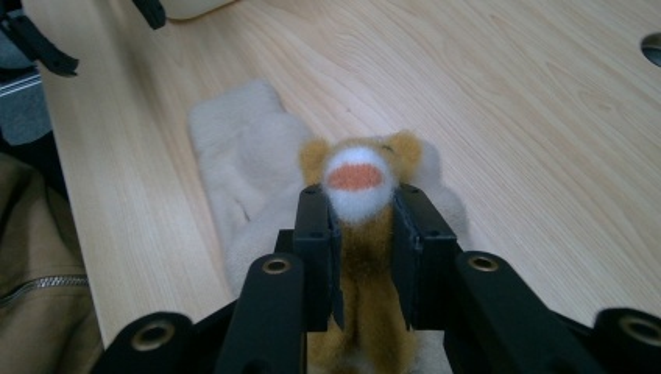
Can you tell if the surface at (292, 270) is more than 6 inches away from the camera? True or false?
False

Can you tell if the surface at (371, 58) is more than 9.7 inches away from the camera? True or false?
True

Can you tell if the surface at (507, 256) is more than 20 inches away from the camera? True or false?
False

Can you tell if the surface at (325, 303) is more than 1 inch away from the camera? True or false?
True

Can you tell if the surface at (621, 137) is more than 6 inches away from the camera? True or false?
True

